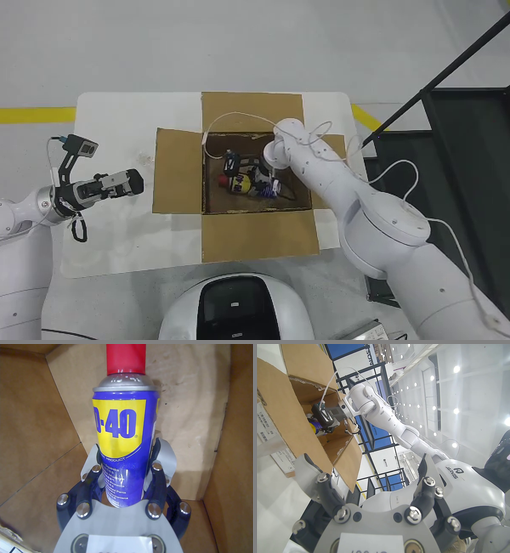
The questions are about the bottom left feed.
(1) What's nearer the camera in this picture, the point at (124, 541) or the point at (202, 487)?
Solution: point at (124, 541)
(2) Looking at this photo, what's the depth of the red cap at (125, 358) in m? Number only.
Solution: 0.060
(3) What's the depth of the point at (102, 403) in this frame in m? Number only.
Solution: 0.067
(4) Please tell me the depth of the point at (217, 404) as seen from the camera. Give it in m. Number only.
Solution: 0.096
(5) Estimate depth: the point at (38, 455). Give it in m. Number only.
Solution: 0.115
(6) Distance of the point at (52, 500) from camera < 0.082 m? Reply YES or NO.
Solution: NO
